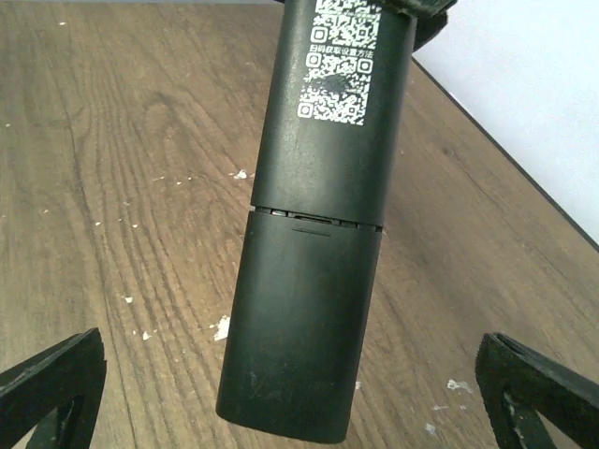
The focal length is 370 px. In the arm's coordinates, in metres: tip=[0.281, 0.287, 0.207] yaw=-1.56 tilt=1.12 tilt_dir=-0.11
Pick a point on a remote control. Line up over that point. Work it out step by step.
Remote control: pixel (319, 233)
Going straight down, the gripper lands at: (299, 361)
Error right in the image ≈ 0.000 m
Error up in the image ≈ 0.028 m
Image right, in the arm's axes = (cos(yaw), sin(yaw)) = (cos(-1.56), sin(-1.56)) = (0.011, -1.000)
Image up, in the arm's axes = (-sin(yaw), cos(yaw)) = (1.000, 0.011)
Move = error right * image right + error up * image up = 0.000 * (0.011, -1.000) + 0.028 * (1.000, 0.011) = (0.028, 0.000) m
New position = tip + move = (0.281, 0.287) + (0.028, 0.000) = (0.309, 0.287) m
Distance to move = sqrt(0.028^2 + 0.000^2) = 0.028 m
Lined up before the move (within 0.02 m)? 0.028 >= 0.02, so no
